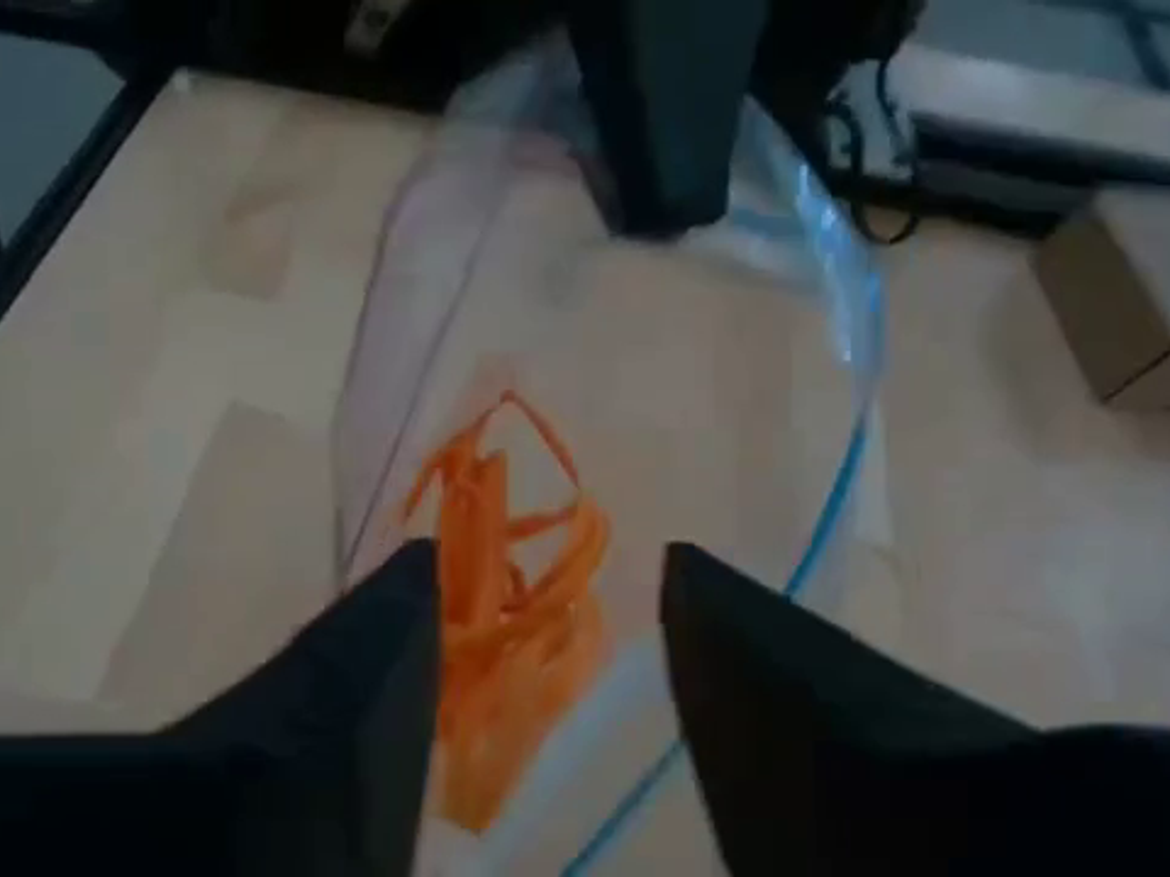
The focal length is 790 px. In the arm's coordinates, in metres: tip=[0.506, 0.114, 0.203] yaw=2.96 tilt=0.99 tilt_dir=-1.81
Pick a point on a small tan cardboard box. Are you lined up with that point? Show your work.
Small tan cardboard box: pixel (1139, 259)
Going straight down, the gripper lands at: (451, 835)
Error right in the picture ~ 0.332 m
Error up in the picture ~ 0.251 m
Picture right, in the arm's axes = (cos(yaw), sin(yaw)) = (cos(2.96), sin(2.96)) = (-0.984, 0.181)
Picture up, in the arm's axes = (-sin(yaw), cos(yaw)) = (-0.181, -0.984)
Move = error right * picture right + error up * picture up = 0.332 * (-0.984, 0.181) + 0.251 * (-0.181, -0.984) = (-0.372, -0.187) m
Target = tip + move = (0.506, 0.114) + (-0.372, -0.187) = (0.134, -0.073) m
Length of the move = sqrt((-0.372)**2 + (-0.187)**2) = 0.416 m
Lined up (within 0.02 m)? 0.416 >= 0.02, so no
